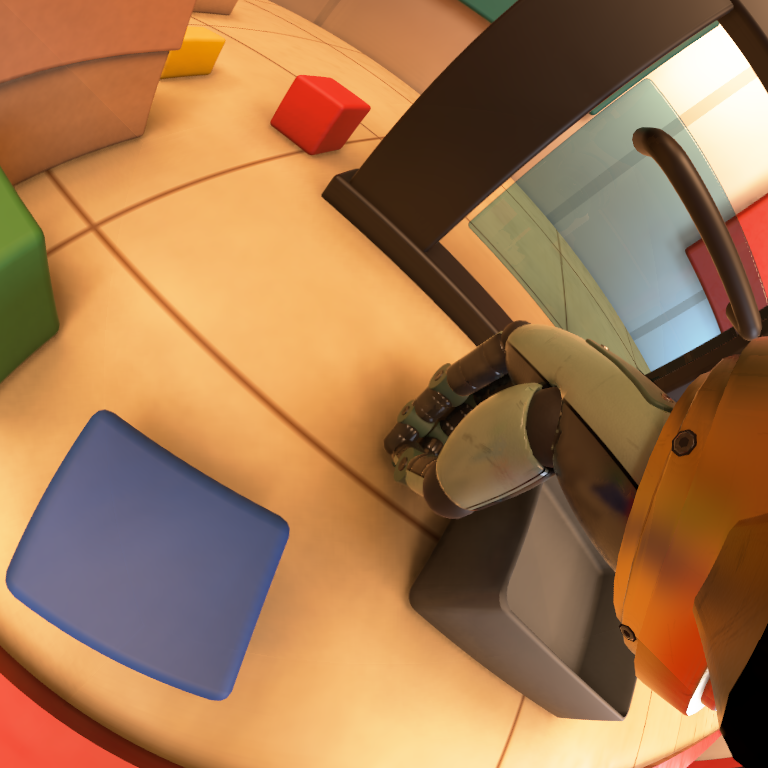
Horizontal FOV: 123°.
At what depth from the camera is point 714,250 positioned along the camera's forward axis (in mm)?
111

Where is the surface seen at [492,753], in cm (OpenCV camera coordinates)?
(5.7, 19.4, 10.8)

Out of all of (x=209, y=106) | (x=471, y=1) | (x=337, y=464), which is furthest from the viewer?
(x=471, y=1)

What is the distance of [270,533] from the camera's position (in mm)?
66

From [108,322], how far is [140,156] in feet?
0.372

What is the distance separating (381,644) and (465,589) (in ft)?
0.140

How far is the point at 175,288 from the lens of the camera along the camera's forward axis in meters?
0.127

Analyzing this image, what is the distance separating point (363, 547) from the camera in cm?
13.0

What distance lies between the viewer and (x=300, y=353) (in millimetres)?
152

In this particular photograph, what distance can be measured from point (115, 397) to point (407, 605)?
0.450 ft

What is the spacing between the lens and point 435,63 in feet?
1.913

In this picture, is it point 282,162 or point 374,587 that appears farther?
point 282,162

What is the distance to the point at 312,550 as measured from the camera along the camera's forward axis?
11.8cm

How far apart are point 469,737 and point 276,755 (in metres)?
0.098

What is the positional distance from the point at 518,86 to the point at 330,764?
0.311 metres

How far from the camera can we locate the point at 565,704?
0.118 m

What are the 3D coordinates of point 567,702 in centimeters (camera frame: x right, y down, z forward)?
(9.6, 16.7, 11.6)

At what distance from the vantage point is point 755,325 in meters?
0.116

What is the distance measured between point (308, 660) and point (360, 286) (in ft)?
0.596

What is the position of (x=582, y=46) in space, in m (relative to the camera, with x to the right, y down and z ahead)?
(0.098, -0.167, 0.100)

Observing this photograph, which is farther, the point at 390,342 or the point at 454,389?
the point at 390,342

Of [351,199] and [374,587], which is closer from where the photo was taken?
[374,587]

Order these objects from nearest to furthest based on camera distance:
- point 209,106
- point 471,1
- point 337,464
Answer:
1. point 337,464
2. point 209,106
3. point 471,1
